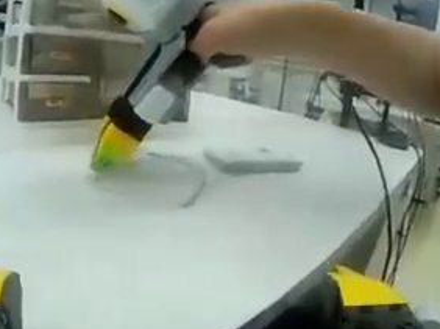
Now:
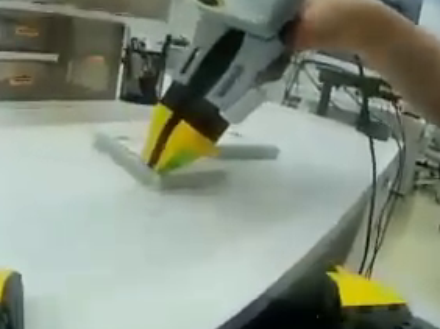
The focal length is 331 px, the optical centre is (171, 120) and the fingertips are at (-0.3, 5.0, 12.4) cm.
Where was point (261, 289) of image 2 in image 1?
[276, 296]
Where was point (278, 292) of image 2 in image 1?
[294, 299]
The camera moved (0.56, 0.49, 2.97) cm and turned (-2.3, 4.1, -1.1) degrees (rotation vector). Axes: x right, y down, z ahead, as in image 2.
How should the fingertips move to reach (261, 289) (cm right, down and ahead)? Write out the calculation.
Same point in image 1: (276, 296)
Lens distortion: too large to triangulate
Estimated depth ≈ 15.0 cm
Right of the camera ≈ 4.6 cm
Down from the camera ≈ 8.7 cm
Offset = (right, down, depth) - fingertips = (4.6, 8.7, 15.0) - (-0.3, 5.0, 12.4) = (4.9, 3.7, 2.6) cm
Between the fingers? no
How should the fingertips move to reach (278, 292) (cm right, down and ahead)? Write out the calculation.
Same point in image 1: (294, 299)
Lens distortion: too large to triangulate
Estimated depth ≈ 16.2 cm
Right of the camera ≈ 6.0 cm
Down from the camera ≈ 9.7 cm
Offset = (right, down, depth) - fingertips = (6.0, 9.7, 16.2) - (-0.3, 5.0, 12.4) = (6.3, 4.7, 3.8) cm
Between the fingers? no
